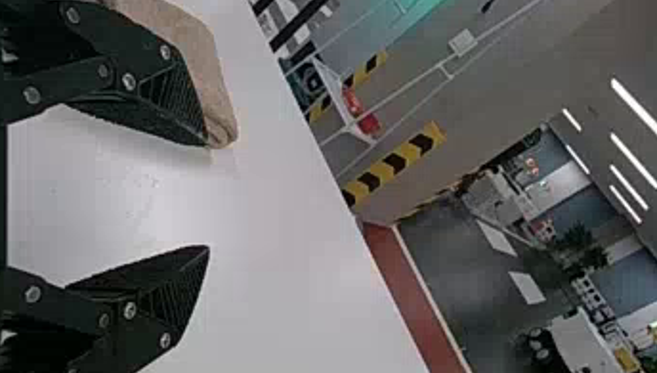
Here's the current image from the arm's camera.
- farther object (the spot at pixel 417,257 | the spot at pixel 543,58): the spot at pixel 417,257
- farther object (the spot at pixel 274,48 | the spot at pixel 316,331): the spot at pixel 274,48
- farther object (the spot at pixel 298,157 | the spot at pixel 484,44): the spot at pixel 484,44
- camera range to the spot at pixel 388,152: 2.38 m
- the spot at pixel 484,44 ↔ the spot at pixel 417,257 distance: 1.76 m
